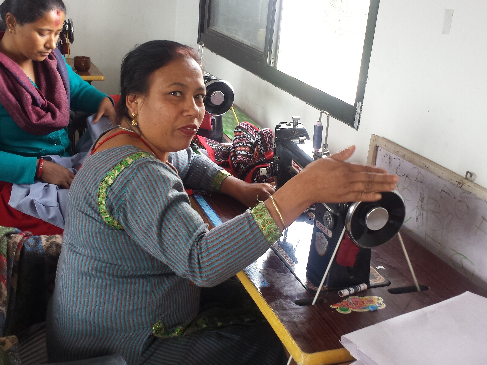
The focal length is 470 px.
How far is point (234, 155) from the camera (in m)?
1.811
